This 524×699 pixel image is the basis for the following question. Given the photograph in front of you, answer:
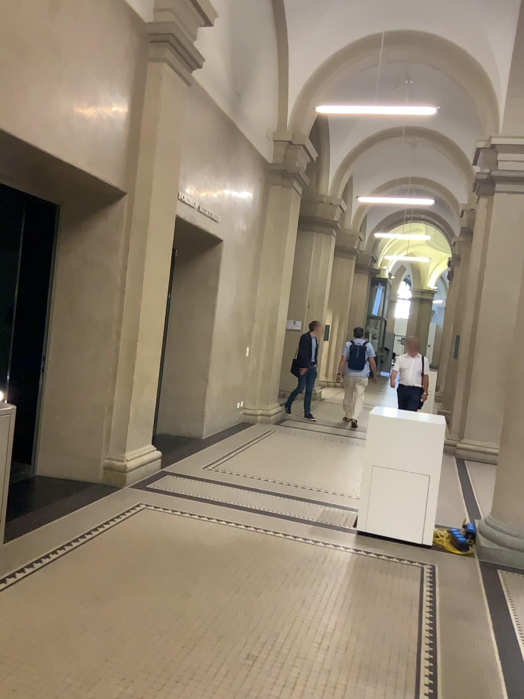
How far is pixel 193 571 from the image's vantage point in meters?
3.68

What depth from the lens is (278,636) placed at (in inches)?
119

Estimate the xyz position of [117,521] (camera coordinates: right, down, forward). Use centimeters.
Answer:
(-108, 135, 435)

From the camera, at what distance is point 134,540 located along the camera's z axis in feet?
13.2

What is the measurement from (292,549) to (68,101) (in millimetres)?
3737

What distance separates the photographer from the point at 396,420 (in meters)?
4.73

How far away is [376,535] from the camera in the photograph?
464 cm

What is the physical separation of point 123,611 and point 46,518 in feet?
4.68

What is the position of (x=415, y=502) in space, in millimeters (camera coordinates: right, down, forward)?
(1239, 1292, 4672)

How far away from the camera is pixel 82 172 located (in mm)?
4660

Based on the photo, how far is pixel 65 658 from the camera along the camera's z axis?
103 inches

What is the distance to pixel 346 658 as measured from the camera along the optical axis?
9.45ft

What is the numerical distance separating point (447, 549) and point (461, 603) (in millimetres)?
968

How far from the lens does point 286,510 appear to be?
4953 mm

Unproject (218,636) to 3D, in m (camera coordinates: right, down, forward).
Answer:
(-0.22, 1.50, 2.95)

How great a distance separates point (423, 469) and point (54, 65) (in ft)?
13.5

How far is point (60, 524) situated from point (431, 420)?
2.94 m
